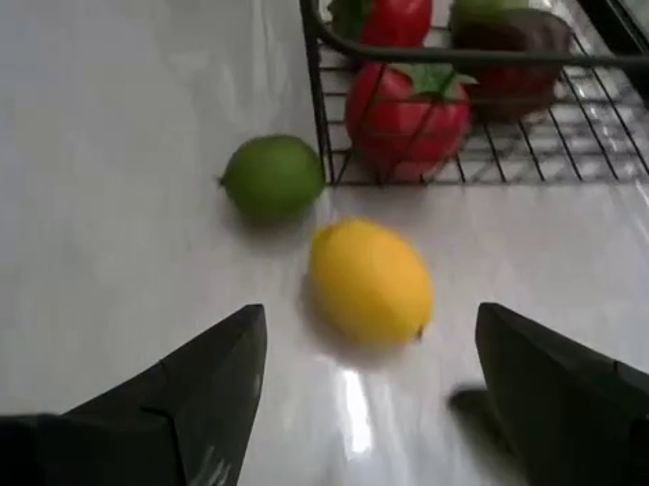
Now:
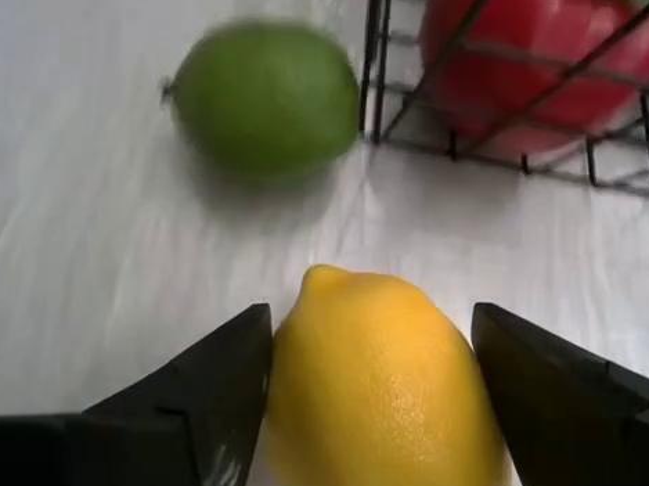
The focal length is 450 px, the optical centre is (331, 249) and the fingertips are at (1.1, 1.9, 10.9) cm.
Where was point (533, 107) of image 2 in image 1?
[407, 152]
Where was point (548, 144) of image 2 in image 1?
[429, 167]
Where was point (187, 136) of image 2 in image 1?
[235, 203]
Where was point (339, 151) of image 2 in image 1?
[316, 195]
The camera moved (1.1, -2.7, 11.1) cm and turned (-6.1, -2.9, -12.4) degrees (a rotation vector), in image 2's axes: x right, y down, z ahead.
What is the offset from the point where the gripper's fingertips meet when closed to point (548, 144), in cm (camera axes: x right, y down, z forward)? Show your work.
Same point in image 1: (429, 167)
Lens distortion: small
With the camera's turn undone = (429, 167) rotated by (6.1, 2.9, 12.4) degrees = (477, 142)
Parallax in x = 477 − 548 = -71 px
Pixels from centre = 477 − 331 = 146 px
Depth = (focal length × move right − pixels from centre × move ahead) ÷ parallax = (450 × 1.1 − 146 × 11.1) ÷ (-71) = (495 − 1620.6) ÷ (-71) = -1125.6 ÷ (-71) = 15.9 cm
Right of the camera = (x − centre x) × depth ÷ focal length = (548 − 331) × 15.9 ÷ 450 = 7.7 cm
Down from the camera = (y − centre y) × depth ÷ focal length = (144 − 249) × 15.9 ÷ 450 = -3.7 cm
From the fingertips = (right, down, depth) − fingertips = (7.7, -3.7, 15.9) − (1.1, 1.9, 10.9) = (6.6, -5.6, 5.0) cm
Would closing now pinch that exact spot? no
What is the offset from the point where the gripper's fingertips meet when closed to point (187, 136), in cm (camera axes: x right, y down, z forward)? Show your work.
Same point in image 1: (235, 203)
Lens distortion: small
With the camera's turn undone = (235, 203) rotated by (6.1, 2.9, 12.4) degrees = (274, 137)
Parallax in x = 274 − 187 = 87 px
Pixels from centre = 274 − 331 = -57 px
Depth = (focal length × move right − pixels from centre × move ahead) ÷ parallax = (450 × 1.1 − (-57) × 11.1) ÷ 87 = (495 − (-632.7)) ÷ 87 = 1127.7 ÷ 87 = 13.0 cm
Right of the camera = (x − centre x) × depth ÷ focal length = (187 − 331) × 13.0 ÷ 450 = -4.2 cm
Down from the camera = (y − centre y) × depth ÷ focal length = (136 − 249) × 13.0 ÷ 450 = -3.3 cm
From the fingertips = (right, down, depth) − fingertips = (-4.2, -3.3, 13.0) − (1.1, 1.9, 10.9) = (-5.3, -5.2, 2.1) cm
Would closing now pinch that exact spot? no
